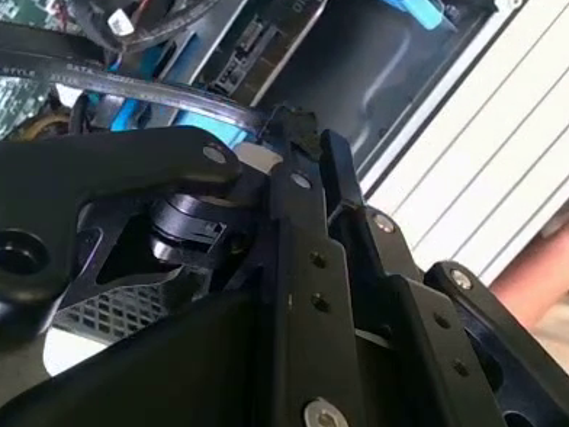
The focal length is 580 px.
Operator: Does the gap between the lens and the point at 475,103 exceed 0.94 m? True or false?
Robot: False.
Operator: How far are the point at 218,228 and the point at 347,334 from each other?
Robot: 0.038 m.
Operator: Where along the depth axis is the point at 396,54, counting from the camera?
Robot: 0.233 m.
